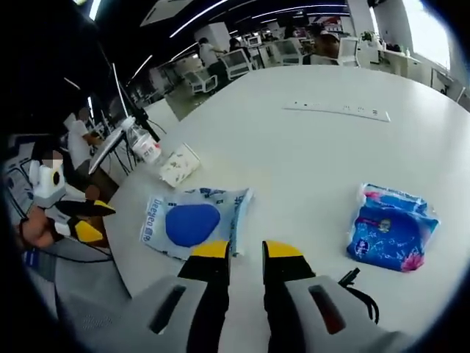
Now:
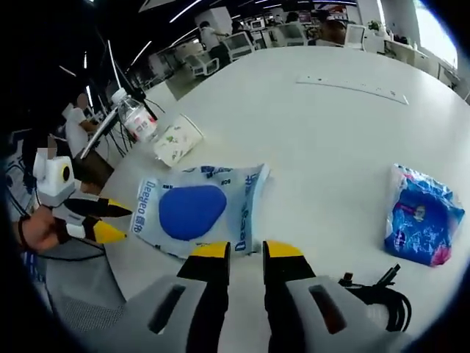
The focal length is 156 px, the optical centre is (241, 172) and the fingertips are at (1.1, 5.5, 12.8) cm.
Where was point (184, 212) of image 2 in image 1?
[186, 225]
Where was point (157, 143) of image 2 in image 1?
[163, 167]
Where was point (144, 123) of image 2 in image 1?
[150, 149]
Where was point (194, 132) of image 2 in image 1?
[193, 159]
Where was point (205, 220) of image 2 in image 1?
[202, 231]
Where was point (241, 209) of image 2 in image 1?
[230, 223]
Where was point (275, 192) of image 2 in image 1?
[258, 210]
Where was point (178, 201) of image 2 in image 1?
[181, 216]
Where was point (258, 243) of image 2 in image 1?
[242, 254]
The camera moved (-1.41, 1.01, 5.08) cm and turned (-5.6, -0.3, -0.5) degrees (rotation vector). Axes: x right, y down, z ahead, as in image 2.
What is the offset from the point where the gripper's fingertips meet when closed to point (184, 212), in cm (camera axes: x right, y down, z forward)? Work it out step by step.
In image 1: (186, 225)
Lens distortion: small
Corrected for the turn = (186, 225) rotated by (5.6, 0.3, 0.5) degrees = (188, 208)
Shift in x = 188 - 184 = 4 px, too small to triangulate
Estimated depth ~ 18.1 cm
Right of the camera ~ -7.1 cm
Down from the camera ~ 5.0 cm
Offset = (right, down, depth) - fingertips = (-7.1, 5.0, 18.1) - (1.1, 5.5, 12.8) = (-8.2, -0.5, 5.3) cm
Is that point where the fingertips would close? no
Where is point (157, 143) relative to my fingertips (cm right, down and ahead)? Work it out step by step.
In image 1: (163, 167)
Lens distortion: too large to triangulate
Estimated depth ~ 23.2 cm
Right of the camera ~ -14.2 cm
Down from the camera ~ -4.8 cm
Offset = (right, down, depth) - fingertips = (-14.2, -4.8, 23.2) - (1.1, 5.5, 12.8) = (-15.3, -10.3, 10.4) cm
Is that point where the fingertips would close? no
